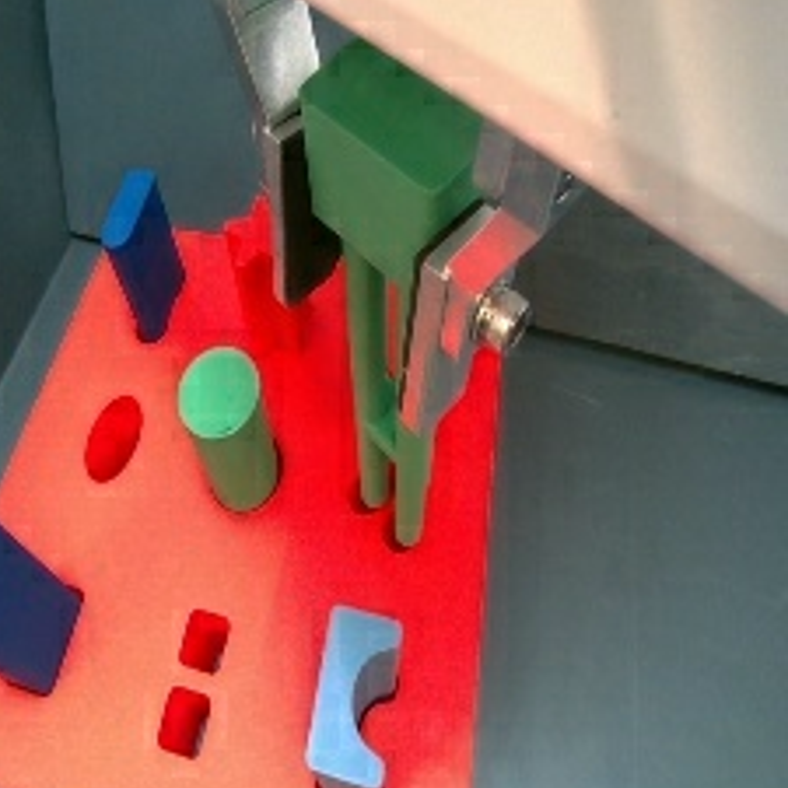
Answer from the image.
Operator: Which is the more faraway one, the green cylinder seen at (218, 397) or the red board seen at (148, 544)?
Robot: the red board
